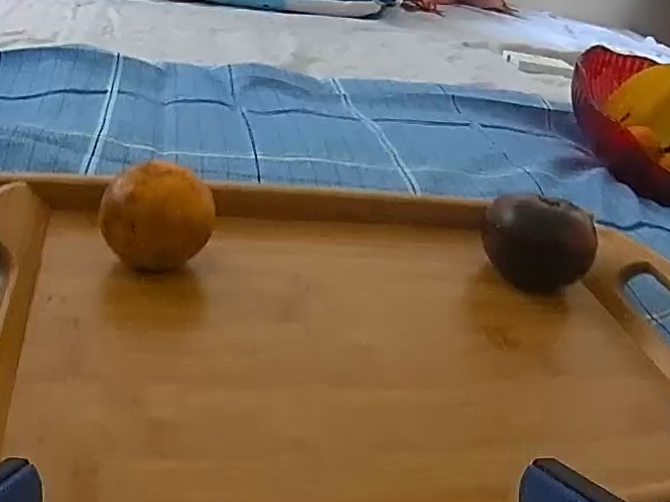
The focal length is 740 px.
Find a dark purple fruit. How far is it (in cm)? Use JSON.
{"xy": [538, 243], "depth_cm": 36.7}
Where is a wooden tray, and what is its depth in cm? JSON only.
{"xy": [289, 412], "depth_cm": 27.5}
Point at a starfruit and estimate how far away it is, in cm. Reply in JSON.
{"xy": [662, 100], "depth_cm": 60.6}
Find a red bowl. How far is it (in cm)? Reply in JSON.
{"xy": [605, 105], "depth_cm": 63.6}
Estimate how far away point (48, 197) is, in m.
0.383
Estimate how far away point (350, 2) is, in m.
1.114
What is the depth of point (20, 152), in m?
0.432
